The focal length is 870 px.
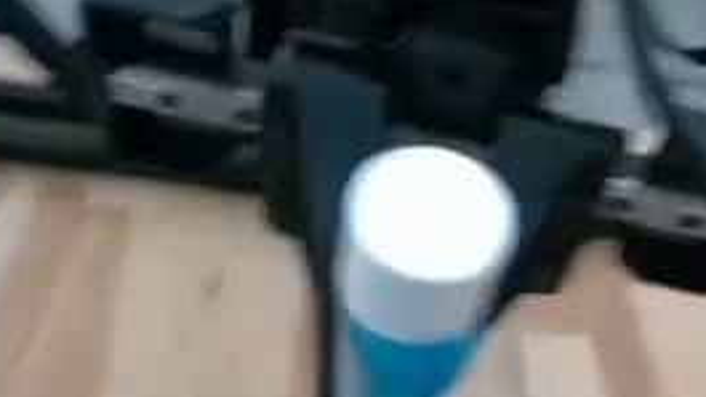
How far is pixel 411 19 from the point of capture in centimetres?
22.8

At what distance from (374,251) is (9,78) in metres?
0.57

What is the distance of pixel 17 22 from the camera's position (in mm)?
533

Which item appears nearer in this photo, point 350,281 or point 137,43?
point 350,281

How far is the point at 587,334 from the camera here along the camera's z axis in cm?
51.4

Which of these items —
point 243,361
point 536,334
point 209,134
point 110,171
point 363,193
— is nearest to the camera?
point 363,193

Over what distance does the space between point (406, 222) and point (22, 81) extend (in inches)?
22.11

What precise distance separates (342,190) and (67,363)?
29.1 centimetres

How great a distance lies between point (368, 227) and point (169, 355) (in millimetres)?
362

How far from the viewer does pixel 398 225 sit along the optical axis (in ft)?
0.39

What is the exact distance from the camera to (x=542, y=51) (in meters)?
0.22

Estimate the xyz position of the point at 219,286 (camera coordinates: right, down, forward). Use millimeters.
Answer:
(-74, 51, 509)

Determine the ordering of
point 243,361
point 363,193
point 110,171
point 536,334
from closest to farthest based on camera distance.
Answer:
point 363,193 < point 243,361 < point 536,334 < point 110,171

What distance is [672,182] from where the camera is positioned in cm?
22.6

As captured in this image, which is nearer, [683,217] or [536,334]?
[683,217]

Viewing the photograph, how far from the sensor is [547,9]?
21.9 cm

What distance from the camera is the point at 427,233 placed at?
118 mm

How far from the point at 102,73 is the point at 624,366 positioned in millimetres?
362

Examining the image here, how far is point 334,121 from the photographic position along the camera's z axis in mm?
210

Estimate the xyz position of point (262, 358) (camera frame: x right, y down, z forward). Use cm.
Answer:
(-4.7, 8.5, 46.5)

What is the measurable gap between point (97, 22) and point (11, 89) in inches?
16.43

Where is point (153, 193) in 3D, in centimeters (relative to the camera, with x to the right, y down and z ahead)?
(-12.4, -0.2, 57.8)

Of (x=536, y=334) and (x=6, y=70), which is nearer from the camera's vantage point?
(x=536, y=334)
